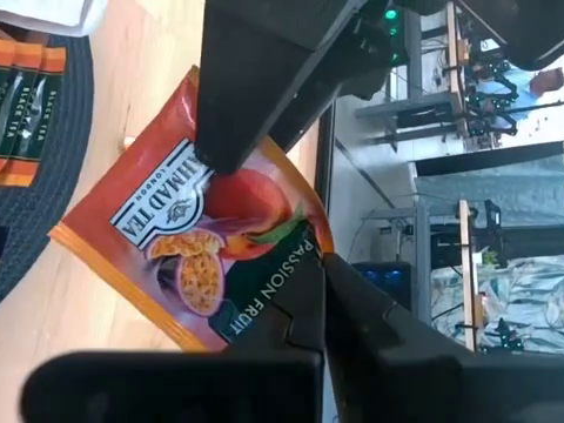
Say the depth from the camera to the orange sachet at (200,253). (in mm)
106 millimeters
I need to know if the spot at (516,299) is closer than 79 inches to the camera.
no
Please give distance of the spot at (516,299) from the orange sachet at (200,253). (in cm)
385.9 centimeters
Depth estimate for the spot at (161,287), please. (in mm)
105 millimeters
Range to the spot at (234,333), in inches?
4.3 inches
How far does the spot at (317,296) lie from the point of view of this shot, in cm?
7.7 centimeters
